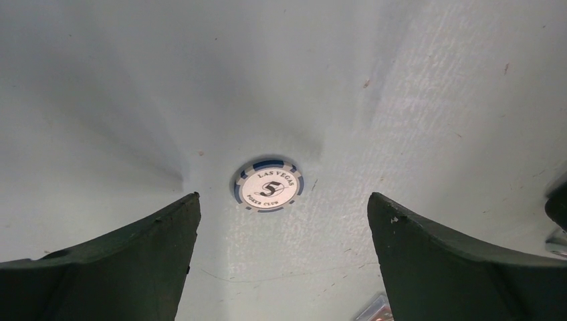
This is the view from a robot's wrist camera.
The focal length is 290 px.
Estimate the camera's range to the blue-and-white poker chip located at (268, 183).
about 16.3 centimetres
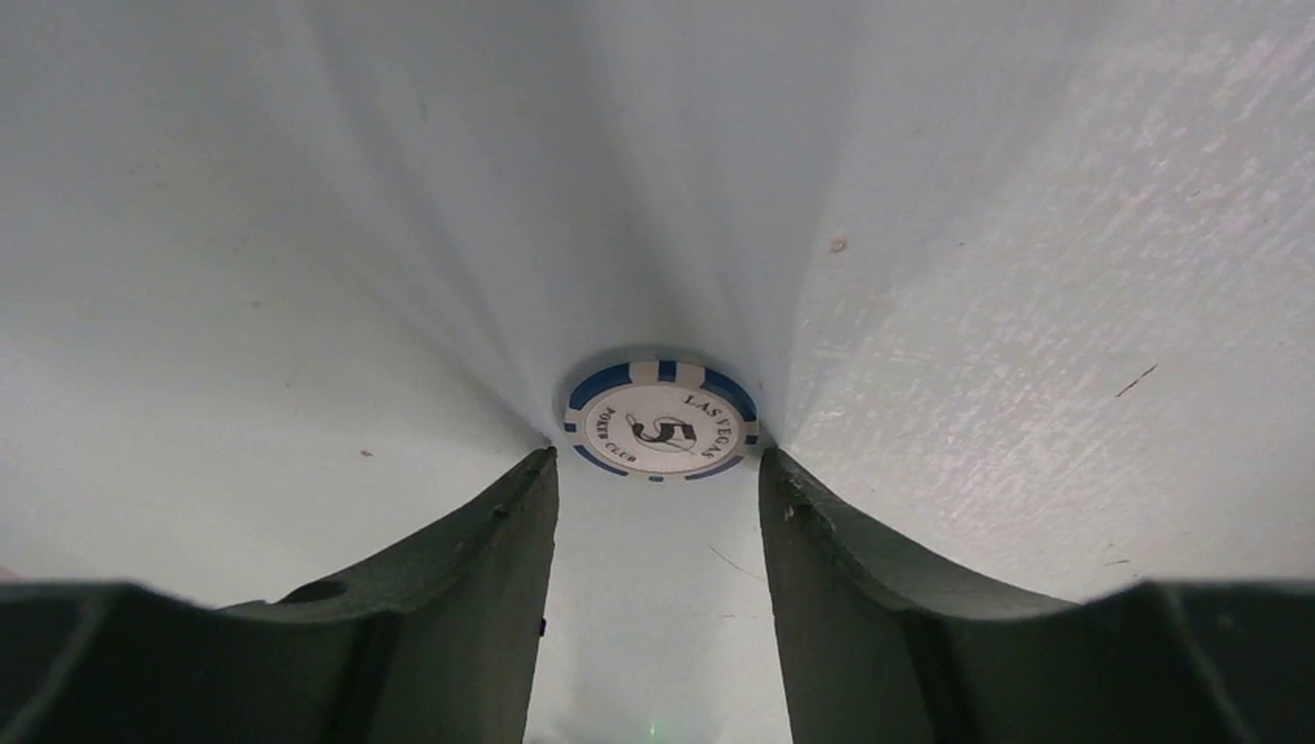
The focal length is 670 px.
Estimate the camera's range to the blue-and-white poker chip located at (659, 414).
about 13.1 centimetres
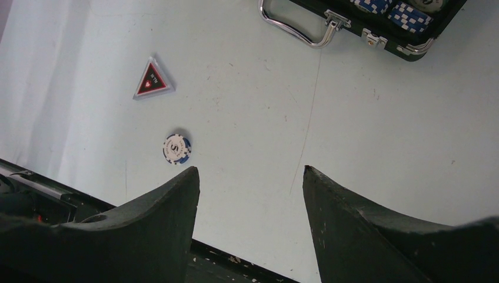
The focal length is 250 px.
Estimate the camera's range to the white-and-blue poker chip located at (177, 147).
about 35.4 centimetres
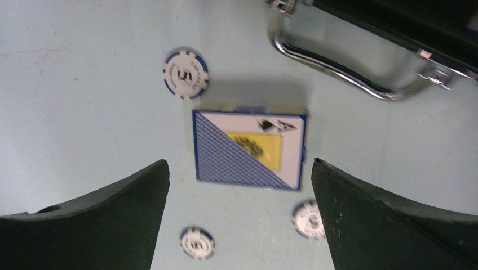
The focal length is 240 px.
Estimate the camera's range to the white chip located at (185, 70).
about 20.2 centimetres
